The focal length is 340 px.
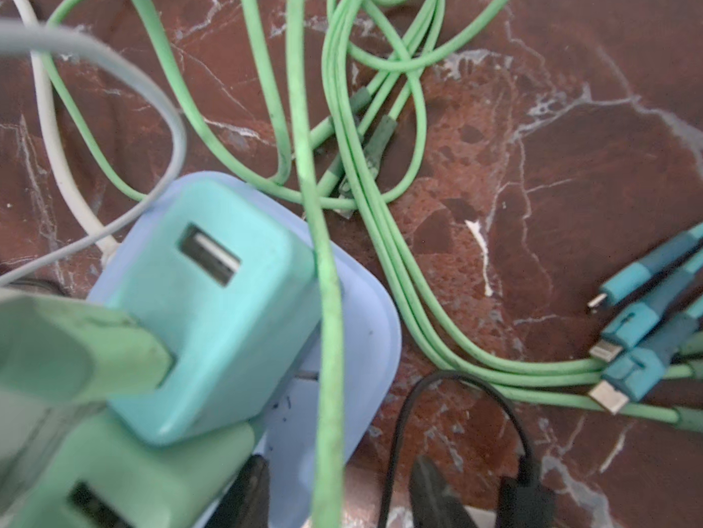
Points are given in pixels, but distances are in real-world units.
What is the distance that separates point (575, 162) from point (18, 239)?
24.0 centimetres

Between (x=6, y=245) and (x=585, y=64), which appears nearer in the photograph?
(x=585, y=64)

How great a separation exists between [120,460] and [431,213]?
11.5 cm

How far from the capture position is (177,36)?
159mm

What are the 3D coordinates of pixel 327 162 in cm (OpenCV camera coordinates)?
(-1.0, -3.8, 14.0)

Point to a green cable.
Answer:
[328,338]

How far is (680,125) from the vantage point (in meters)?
0.127

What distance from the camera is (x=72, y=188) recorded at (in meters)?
0.150

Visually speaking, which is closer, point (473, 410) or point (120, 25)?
point (473, 410)

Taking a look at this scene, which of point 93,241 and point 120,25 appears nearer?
point 93,241

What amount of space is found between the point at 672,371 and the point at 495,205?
7.3cm

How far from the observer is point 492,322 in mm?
125

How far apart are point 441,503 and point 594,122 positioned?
0.432 ft

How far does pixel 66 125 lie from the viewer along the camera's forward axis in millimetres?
160

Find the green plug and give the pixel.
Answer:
[115, 495]

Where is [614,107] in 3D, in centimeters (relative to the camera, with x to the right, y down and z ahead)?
(9.5, -5.3, 13.1)

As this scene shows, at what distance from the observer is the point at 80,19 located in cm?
16.7

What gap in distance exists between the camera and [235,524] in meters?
0.067

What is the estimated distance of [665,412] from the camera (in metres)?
0.109
